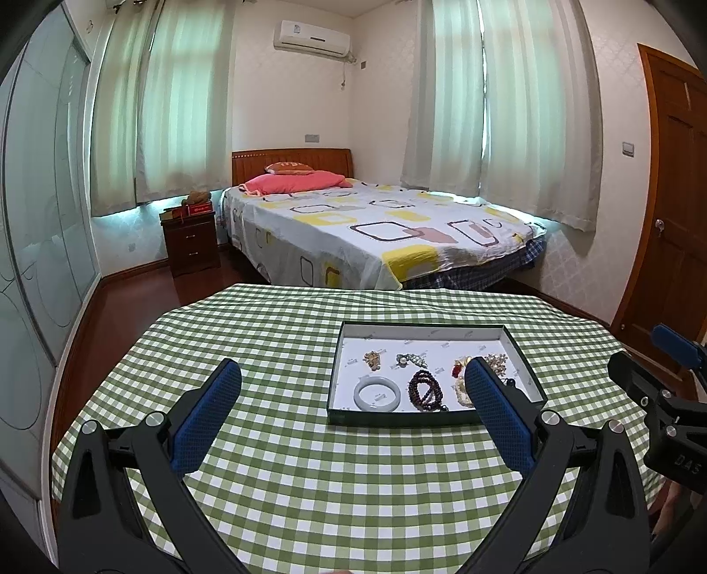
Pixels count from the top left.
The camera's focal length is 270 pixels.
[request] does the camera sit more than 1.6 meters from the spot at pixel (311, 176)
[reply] yes
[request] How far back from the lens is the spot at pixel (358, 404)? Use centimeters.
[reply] 36.0 centimeters
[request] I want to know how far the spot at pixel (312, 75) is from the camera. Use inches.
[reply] 88.0 inches
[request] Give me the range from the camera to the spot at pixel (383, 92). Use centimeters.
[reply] 224.1 centimeters
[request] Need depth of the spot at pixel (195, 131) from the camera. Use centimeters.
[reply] 176.7 centimeters
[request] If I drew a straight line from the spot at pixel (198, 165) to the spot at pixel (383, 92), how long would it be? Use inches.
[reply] 75.1 inches
